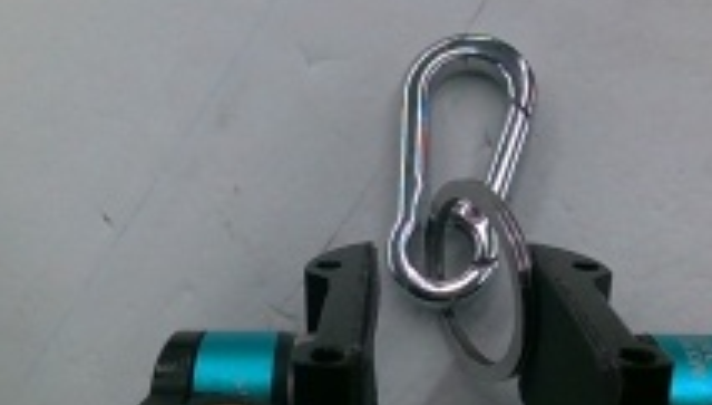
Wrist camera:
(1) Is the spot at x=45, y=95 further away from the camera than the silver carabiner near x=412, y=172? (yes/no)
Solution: Yes
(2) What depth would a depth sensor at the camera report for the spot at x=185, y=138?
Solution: 13.9 cm
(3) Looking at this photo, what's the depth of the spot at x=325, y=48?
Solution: 14.0 cm
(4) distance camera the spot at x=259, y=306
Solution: 12.6 cm
